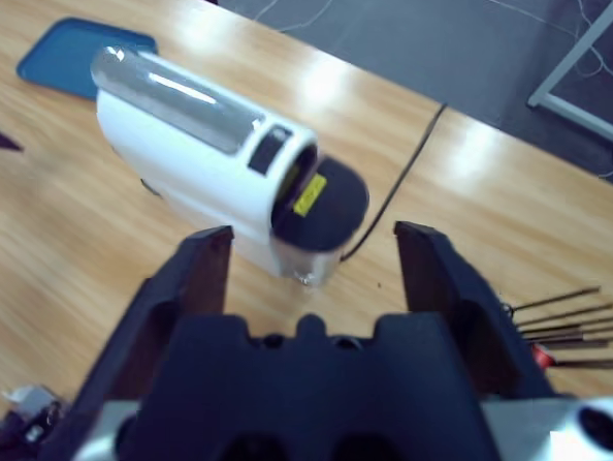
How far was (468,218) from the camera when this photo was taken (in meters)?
0.482

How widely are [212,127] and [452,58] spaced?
6.024ft

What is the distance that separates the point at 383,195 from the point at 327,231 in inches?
9.35

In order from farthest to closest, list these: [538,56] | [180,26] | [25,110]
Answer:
[538,56], [180,26], [25,110]

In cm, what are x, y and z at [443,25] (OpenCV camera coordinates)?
(77.1, -115.5, 175.1)

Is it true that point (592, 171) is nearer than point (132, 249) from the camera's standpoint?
No

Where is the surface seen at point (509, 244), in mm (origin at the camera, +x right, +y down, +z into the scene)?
(312, 22, 466)

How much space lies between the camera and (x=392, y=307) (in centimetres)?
42.9

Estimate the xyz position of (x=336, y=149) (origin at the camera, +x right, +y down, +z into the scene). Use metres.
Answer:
(0.052, -0.137, 0.524)

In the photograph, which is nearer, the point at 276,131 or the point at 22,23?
the point at 276,131

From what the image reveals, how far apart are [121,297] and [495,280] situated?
537 millimetres

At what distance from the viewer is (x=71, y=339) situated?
40.2cm

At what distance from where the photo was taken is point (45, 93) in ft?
1.815

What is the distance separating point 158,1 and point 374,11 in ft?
5.015

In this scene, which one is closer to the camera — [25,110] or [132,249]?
[132,249]

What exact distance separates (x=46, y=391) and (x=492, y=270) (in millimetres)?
626

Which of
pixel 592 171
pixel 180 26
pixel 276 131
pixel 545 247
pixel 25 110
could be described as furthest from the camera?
pixel 592 171

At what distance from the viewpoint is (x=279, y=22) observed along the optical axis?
1.732m

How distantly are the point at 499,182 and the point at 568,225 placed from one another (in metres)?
0.123

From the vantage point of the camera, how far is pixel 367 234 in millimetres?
465

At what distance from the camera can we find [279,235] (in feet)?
0.938

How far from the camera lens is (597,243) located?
47.0cm

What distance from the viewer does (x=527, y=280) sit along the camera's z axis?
446 millimetres
